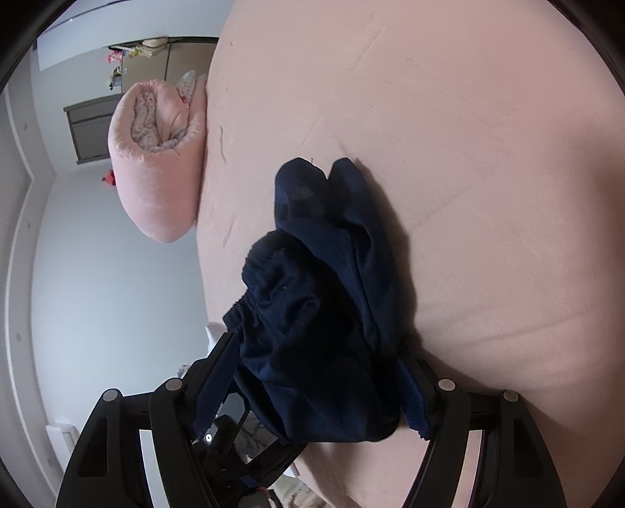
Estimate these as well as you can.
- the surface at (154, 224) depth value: 845 millimetres
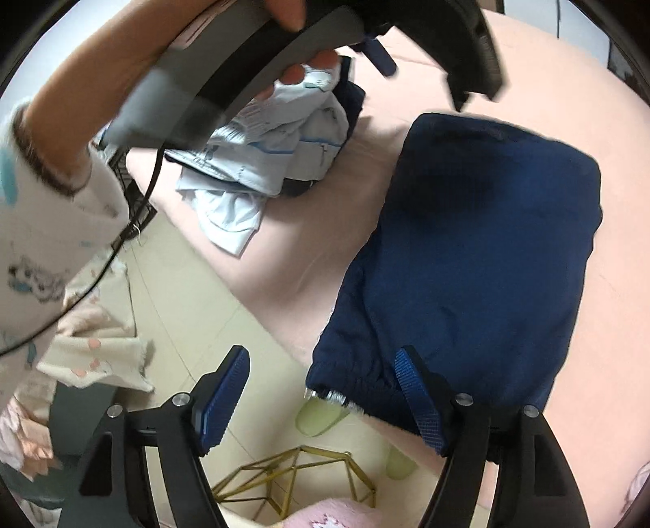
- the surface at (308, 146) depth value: 233 millimetres
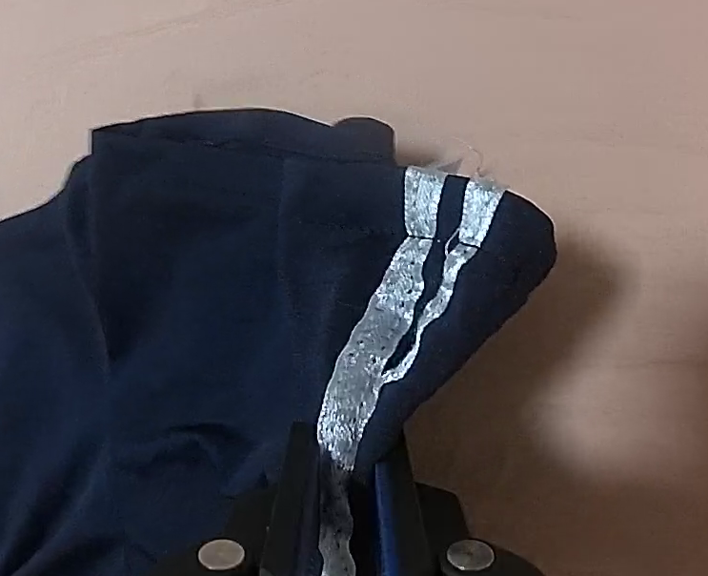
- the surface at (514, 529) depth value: 160 millimetres
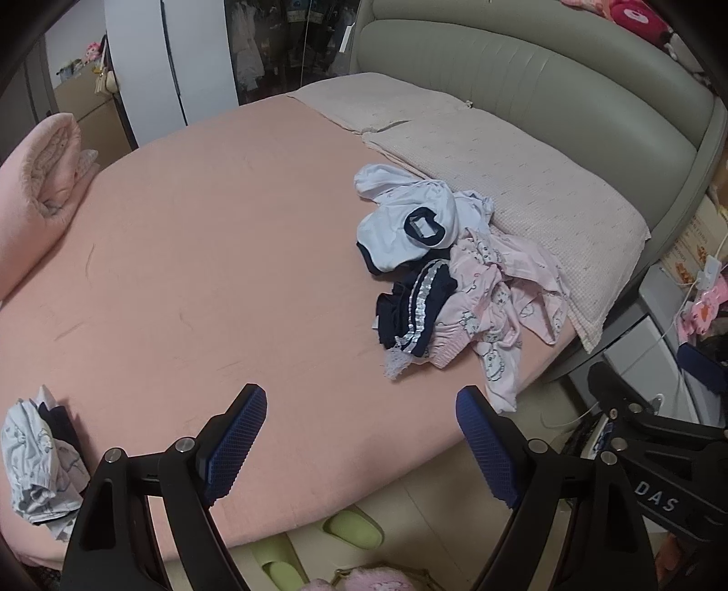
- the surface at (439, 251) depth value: 358 millimetres
